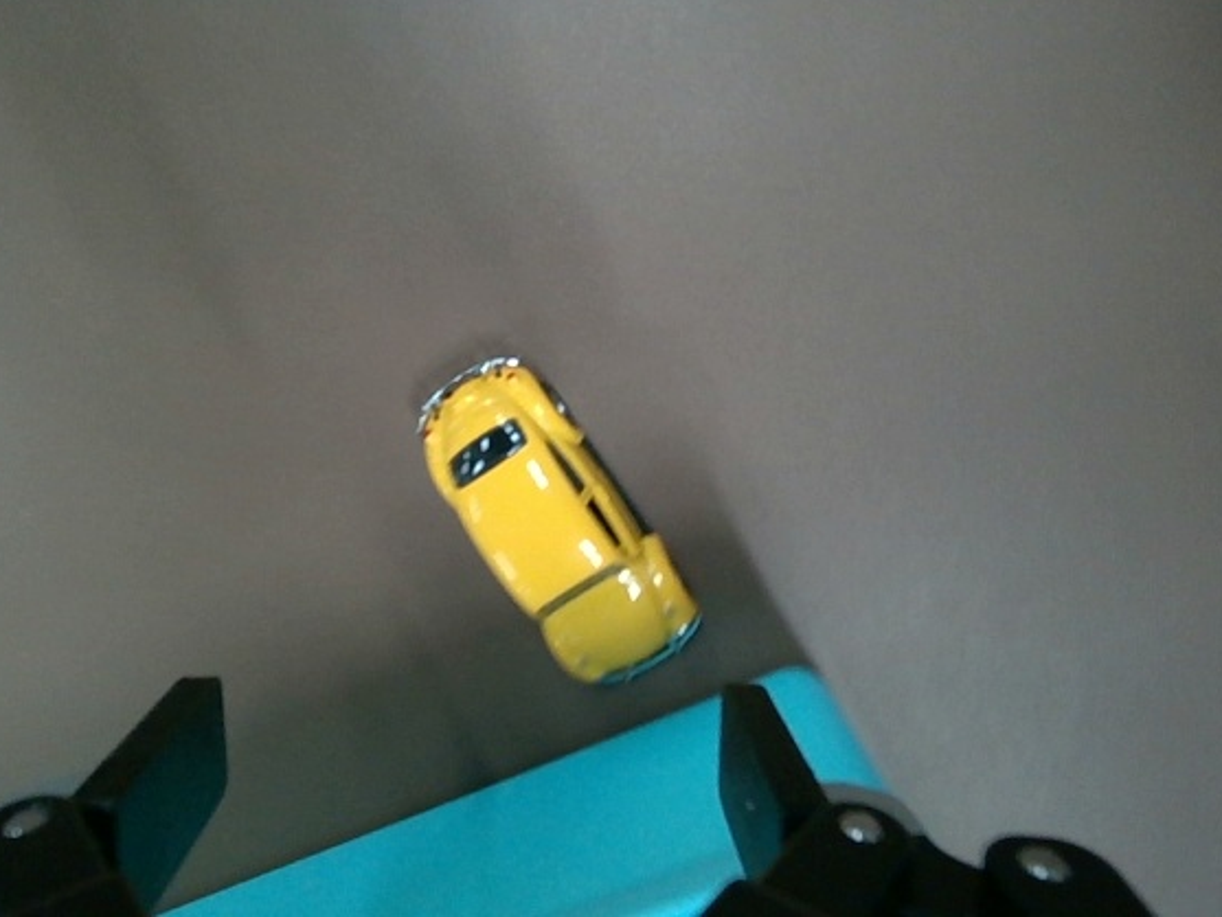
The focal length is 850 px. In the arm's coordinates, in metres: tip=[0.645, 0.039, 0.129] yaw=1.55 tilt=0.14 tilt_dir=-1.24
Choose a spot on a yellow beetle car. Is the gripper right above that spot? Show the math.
Yellow beetle car: pixel (542, 510)
Going straight down, the gripper lands at: (534, 548)
Offset right in the picture: about 0.002 m
Offset up in the picture: about 0.011 m
Picture right, in the arm's axes = (cos(yaw), sin(yaw)) = (cos(1.55), sin(1.55)) = (0.021, 1.000)
Picture up, in the arm's axes = (-sin(yaw), cos(yaw)) = (-1.000, 0.021)
Move = offset right * picture right + offset up * picture up = 0.002 * (0.021, 1.000) + 0.011 * (-1.000, 0.021) = (-0.011, 0.002) m
New position = tip + move = (0.645, 0.039) + (-0.011, 0.002) = (0.634, 0.041) m
Length of the move = sqrt((-0.011)^2 + 0.002^2) = 0.011 m
Lined up (within 0.02 m)? 0.011 < 0.02, so yes
